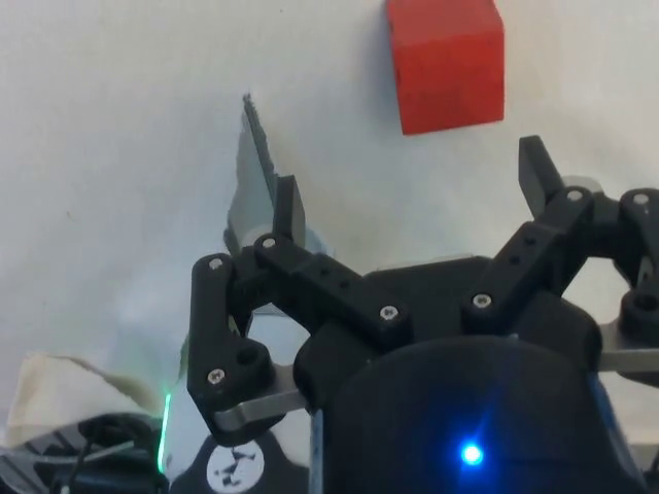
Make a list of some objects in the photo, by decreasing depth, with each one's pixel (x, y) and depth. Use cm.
beige cloth: [54, 393]; 55.3 cm
red cube: [448, 56]; 28.0 cm

